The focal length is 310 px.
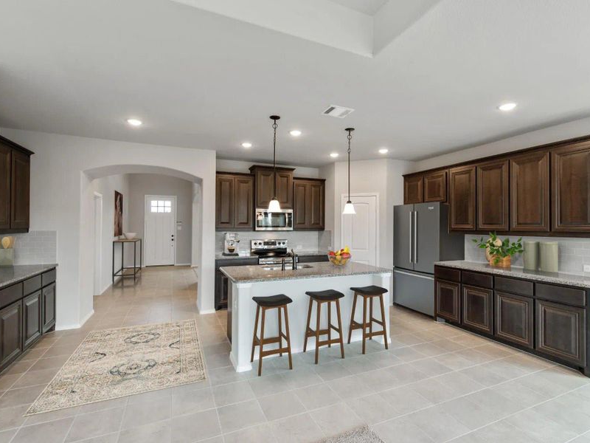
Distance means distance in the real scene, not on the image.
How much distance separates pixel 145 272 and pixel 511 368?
855cm

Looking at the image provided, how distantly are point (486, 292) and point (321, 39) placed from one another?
140 inches

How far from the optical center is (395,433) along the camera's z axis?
2191mm

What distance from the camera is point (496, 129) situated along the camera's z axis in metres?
3.90

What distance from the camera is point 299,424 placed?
2291 millimetres

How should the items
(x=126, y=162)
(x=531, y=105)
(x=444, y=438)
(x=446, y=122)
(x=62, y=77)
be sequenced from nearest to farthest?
(x=444, y=438) < (x=62, y=77) < (x=531, y=105) < (x=446, y=122) < (x=126, y=162)

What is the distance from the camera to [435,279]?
4641mm

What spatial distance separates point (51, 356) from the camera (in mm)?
3424

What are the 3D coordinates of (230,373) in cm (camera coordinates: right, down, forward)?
(-63, 149, 307)

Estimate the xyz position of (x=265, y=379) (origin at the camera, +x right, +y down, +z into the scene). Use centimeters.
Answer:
(-28, 150, 296)

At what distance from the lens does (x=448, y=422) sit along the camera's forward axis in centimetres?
230

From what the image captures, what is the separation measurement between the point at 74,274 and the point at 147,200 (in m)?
5.79

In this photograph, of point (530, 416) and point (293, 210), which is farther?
point (293, 210)

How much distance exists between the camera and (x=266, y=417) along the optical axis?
7.82ft

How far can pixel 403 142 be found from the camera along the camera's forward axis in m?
4.56

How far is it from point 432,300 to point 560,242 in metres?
1.79

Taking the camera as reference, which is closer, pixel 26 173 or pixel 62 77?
pixel 62 77

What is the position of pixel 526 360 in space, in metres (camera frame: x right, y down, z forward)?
(2.50, 1.50, 3.33)

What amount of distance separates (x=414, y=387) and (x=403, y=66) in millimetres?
2711

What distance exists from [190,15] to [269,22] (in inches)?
17.9

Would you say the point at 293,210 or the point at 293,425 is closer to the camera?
the point at 293,425

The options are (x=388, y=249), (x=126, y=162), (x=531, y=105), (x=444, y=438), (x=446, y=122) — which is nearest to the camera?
(x=444, y=438)

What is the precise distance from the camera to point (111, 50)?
2183mm
